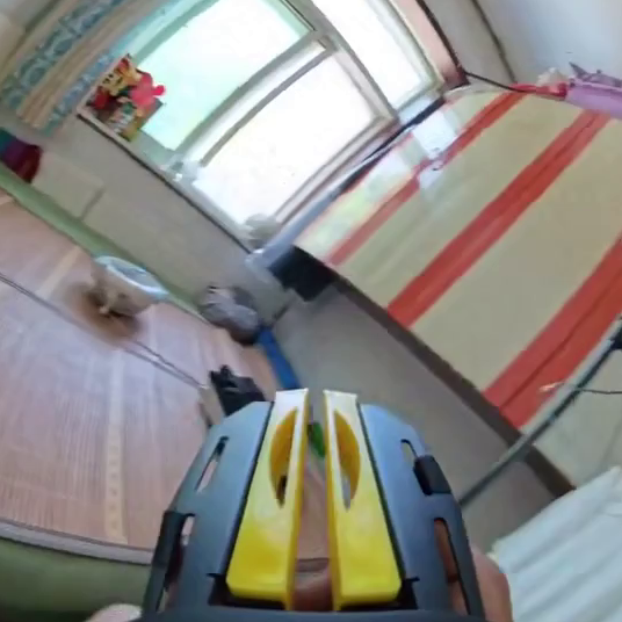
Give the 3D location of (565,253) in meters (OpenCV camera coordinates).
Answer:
(0.779, -0.226, 0.842)

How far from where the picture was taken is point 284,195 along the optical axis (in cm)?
253.6

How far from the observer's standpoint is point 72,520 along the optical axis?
0.348 meters

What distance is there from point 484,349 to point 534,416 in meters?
0.229

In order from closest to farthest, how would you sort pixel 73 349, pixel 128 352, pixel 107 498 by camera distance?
pixel 107 498, pixel 73 349, pixel 128 352

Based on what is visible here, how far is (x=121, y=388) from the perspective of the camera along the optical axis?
753mm

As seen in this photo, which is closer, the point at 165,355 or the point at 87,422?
the point at 87,422

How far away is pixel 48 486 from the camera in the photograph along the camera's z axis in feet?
1.204

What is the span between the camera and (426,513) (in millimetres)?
63

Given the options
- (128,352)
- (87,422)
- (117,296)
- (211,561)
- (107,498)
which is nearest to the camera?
(211,561)

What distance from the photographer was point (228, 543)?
0.056m

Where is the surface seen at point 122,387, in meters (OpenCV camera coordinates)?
(-0.498, 0.175, 0.757)

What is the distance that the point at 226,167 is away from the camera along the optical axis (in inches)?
88.47

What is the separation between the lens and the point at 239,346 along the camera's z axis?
190.5 centimetres

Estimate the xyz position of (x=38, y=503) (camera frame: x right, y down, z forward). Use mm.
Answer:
(-424, 257, 330)

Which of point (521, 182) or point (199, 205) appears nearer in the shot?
point (521, 182)

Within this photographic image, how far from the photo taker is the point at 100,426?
0.580 m

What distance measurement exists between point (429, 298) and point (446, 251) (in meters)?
0.191

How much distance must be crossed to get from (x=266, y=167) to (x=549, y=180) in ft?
6.274

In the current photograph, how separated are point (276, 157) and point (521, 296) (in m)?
2.077

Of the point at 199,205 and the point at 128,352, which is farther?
the point at 199,205

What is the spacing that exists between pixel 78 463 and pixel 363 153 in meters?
2.747

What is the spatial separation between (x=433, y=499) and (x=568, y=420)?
90.6 cm
